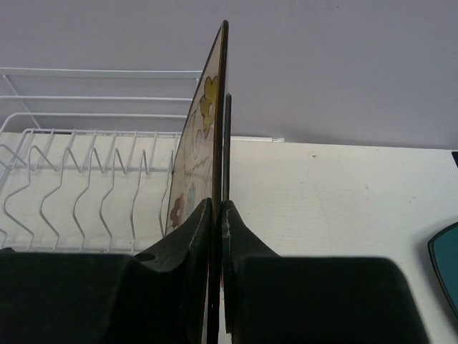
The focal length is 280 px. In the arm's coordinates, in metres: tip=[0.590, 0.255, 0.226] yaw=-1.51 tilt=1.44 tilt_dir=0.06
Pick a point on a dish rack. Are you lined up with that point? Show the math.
Dish rack: at (84, 183)
Where the gripper would land if lowered vertically: (217, 207)
Gap right in the image ≈ -0.187 m
Gap up in the image ≈ 0.121 m
Image right, in the arm's axes = (cos(yaw), sin(yaw)) = (cos(-1.51), sin(-1.51)) = (0.061, -0.998)
Image up, in the arm's axes = (-sin(yaw), cos(yaw)) = (0.998, 0.061)
Move = gap right × image right + gap up × image up = -0.187 × (0.061, -0.998) + 0.121 × (0.998, 0.061) = (0.109, 0.194) m
Target = tip + move = (0.590, 0.255) + (0.109, 0.194) = (0.699, 0.449) m
Distance to move = √(0.109² + 0.194²) = 0.223 m
Lined up (within 0.02 m)? 0.223 ≥ 0.02, so no
